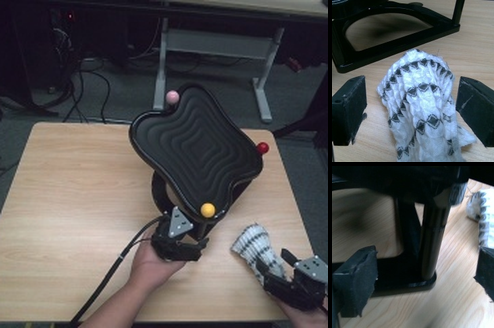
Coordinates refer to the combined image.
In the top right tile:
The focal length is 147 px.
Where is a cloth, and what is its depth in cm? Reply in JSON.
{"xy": [422, 98], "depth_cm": 12.5}
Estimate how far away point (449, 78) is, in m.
0.17
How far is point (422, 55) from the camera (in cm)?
16.7
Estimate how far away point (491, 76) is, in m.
0.22
